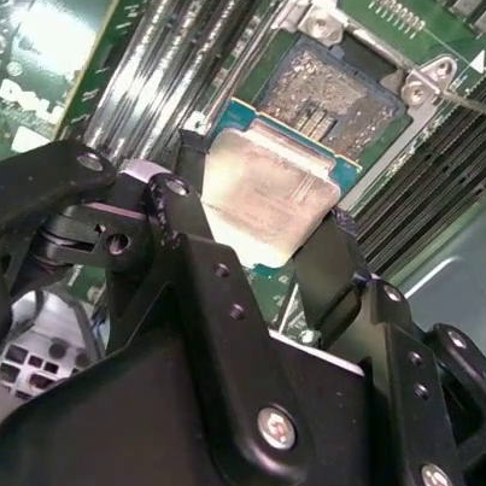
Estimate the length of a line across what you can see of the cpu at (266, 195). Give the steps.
Real span ≈ 4.1 cm
Edges: (205, 161), (318, 224)
Span in the image = √((318 - 205)² + (224 - 161)²) = 129 px
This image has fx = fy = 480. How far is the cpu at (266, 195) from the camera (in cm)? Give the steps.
Distance = focal length × real span / span in the image = 480 × 4.1 / 129 = 15.3 cm
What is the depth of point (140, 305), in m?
0.10
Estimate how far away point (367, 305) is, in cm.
11.4
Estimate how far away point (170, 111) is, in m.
0.19
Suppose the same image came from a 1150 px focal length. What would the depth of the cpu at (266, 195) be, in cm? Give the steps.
Distance = focal length × real span / span in the image = 1150 × 4.1 / 129 = 36.6 cm
